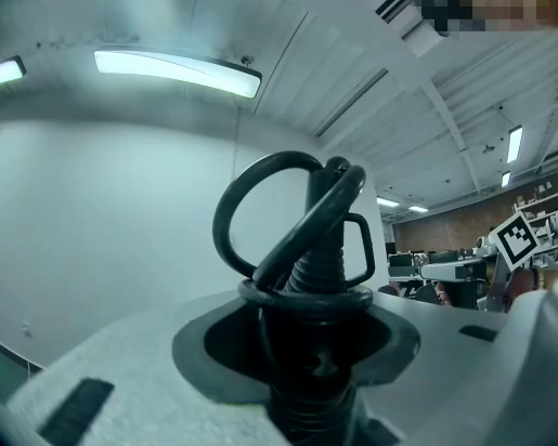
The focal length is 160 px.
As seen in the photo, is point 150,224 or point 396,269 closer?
point 150,224

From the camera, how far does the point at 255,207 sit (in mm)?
1384

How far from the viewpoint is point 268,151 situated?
156.6 cm

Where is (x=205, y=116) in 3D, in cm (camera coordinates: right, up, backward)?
(-74.9, 102.8, -135.1)

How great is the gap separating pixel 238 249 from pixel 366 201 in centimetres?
184.8

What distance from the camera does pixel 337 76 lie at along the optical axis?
3.520 ft

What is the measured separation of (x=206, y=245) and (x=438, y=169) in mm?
4330

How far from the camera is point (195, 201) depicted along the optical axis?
1.192m

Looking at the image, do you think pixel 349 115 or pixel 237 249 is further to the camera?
pixel 349 115

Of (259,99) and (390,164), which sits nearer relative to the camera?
(259,99)

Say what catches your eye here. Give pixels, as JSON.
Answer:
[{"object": "cord", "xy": [279, 217]}]

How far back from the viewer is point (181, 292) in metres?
1.035

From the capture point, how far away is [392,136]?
1822 mm

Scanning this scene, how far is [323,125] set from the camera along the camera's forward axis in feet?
5.655

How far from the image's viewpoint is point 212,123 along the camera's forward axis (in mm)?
1371

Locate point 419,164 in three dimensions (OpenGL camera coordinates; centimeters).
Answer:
(271.1, 109.0, -236.9)

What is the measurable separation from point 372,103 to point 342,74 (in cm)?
43.8

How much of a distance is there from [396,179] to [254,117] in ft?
10.746
